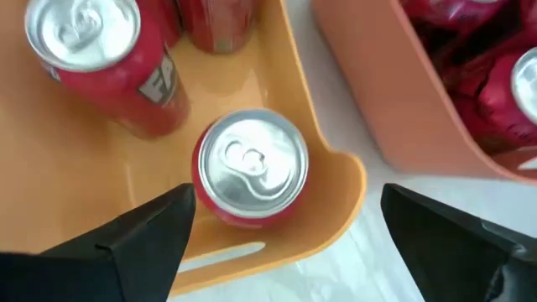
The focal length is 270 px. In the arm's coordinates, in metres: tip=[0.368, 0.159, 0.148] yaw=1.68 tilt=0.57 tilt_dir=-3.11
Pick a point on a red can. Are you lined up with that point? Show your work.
Red can: at (252, 164)
Spot straight below the gripper: (287, 201)
Error right in the picture ≈ -0.017 m
Error up in the picture ≈ 0.019 m
Picture right, in the arm's axes = (cos(yaw), sin(yaw)) = (cos(1.68), sin(1.68)) = (-0.109, 0.994)
Picture up, in the arm's axes = (-sin(yaw), cos(yaw)) = (-0.994, -0.109)
Move = error right * picture right + error up * picture up = -0.017 * (-0.109, 0.994) + 0.019 * (-0.994, -0.109) = (-0.017, -0.019) m
Target = tip + move = (0.368, 0.159) + (-0.017, -0.019) = (0.351, 0.140) m
Length of the move = sqrt((-0.017)^2 + (-0.019)^2) = 0.025 m
Lined up (within 0.02 m)? 0.025 >= 0.02, so no
